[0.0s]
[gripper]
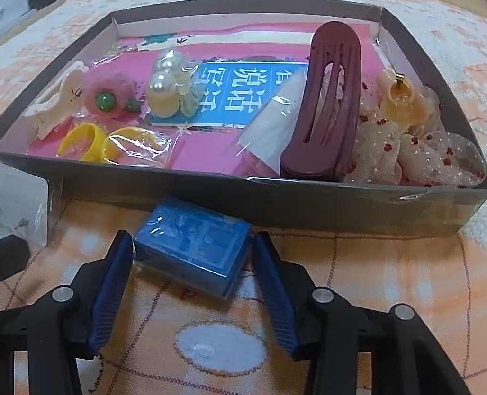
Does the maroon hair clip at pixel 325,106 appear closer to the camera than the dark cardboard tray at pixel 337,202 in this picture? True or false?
False.
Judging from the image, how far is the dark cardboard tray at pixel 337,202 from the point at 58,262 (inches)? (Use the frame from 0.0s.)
Roughly 5.3 inches in a straight line.
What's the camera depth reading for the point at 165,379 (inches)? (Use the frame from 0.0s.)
3.7 inches.
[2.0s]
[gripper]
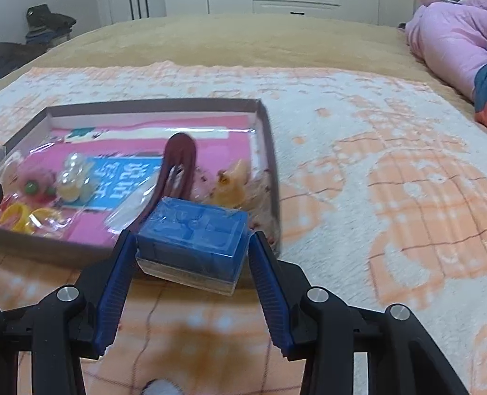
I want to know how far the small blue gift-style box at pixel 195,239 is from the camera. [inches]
4.4 inches, roughly.
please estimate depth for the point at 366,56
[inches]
28.3 inches from the camera.
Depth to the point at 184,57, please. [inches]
It's about 24.3 inches away.
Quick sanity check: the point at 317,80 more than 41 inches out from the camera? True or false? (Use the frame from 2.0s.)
False.
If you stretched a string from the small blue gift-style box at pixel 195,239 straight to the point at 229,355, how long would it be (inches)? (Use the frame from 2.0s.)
Best guess: 3.5 inches.
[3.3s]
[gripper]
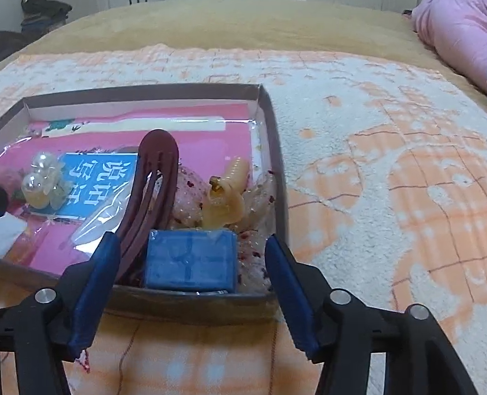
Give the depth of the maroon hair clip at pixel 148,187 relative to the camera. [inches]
6.8 inches from the camera.
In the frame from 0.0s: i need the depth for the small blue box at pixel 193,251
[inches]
4.2 inches or so.
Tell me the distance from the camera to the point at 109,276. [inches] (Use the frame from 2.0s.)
That's 3.3 inches.
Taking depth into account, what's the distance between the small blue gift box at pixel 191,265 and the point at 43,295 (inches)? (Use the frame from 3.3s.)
The distance is about 2.8 inches.
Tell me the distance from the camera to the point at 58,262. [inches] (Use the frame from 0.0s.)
The camera is 4.9 inches from the point at 58,262.
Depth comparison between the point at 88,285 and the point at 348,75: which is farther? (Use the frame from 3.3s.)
The point at 348,75.
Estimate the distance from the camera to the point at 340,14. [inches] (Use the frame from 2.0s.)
Its depth is about 83.4 inches.
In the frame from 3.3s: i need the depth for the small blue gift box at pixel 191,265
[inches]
The depth is 5.1 inches.
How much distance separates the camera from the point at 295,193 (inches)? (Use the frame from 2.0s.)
About 10.3 inches.
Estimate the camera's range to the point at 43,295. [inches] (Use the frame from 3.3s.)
Estimated at 2.6 inches.
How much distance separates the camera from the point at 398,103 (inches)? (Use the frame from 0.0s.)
Roughly 5.5 inches.
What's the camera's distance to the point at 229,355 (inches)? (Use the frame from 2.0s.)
Close to 6.1 inches.
